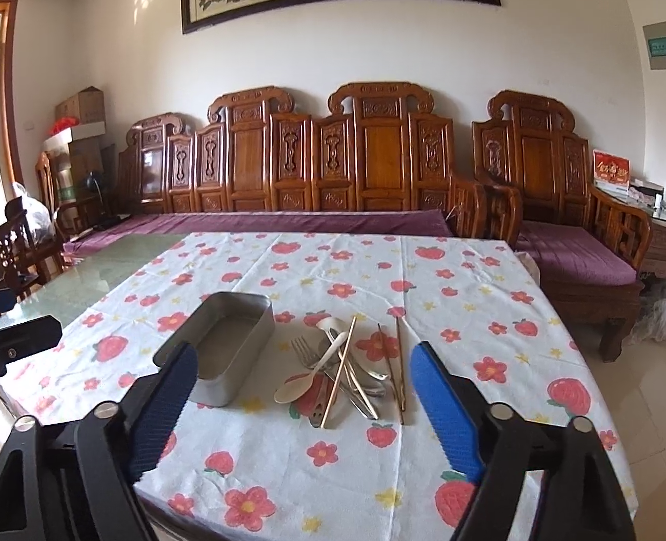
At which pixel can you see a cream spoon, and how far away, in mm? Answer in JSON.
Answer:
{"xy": [305, 379], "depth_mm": 417}

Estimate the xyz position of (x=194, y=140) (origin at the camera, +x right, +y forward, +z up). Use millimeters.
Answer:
(-803, 1612, 769)

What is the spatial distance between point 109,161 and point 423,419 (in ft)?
8.123

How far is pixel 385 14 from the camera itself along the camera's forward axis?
3.898ft

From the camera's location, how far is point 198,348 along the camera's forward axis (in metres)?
0.478

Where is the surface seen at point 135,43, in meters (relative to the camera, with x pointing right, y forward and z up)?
(-1.302, 1.407, 1.558)

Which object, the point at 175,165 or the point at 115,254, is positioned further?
the point at 175,165

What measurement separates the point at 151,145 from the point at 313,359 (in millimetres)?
1903

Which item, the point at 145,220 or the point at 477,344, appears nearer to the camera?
the point at 477,344

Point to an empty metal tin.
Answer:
[231, 352]

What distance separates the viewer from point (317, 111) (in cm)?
148.4

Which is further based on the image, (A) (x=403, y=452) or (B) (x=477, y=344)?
(B) (x=477, y=344)

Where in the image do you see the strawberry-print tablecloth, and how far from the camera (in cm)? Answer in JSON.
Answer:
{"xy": [305, 456], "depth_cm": 31.0}

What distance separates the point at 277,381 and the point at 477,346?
0.315m

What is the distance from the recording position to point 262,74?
143.8cm

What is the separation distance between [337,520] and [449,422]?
0.823 ft

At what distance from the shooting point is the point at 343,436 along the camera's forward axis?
336 millimetres

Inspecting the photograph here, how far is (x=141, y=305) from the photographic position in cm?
59.9

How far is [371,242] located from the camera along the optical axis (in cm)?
85.9

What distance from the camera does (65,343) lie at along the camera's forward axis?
458mm

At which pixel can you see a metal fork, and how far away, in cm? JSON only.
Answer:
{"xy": [305, 349], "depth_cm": 48.2}
